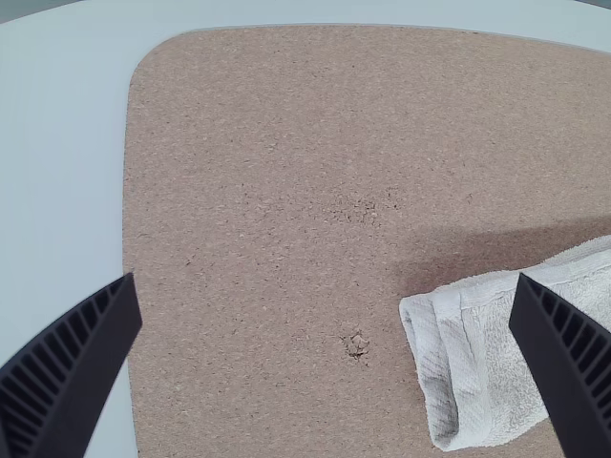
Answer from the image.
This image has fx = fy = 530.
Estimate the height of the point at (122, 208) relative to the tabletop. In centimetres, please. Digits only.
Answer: 0.0
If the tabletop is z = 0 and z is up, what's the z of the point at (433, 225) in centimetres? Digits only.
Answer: 0.0
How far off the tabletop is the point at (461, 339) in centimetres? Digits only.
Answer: 3.9
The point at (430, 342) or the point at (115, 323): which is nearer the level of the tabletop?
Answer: point at (430, 342)
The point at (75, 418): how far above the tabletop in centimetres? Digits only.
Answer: 17.2
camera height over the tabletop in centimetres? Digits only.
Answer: 27.0
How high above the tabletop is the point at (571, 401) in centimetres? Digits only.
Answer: 17.7
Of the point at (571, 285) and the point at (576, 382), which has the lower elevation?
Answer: point at (571, 285)
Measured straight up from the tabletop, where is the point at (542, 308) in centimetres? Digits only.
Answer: 16.0
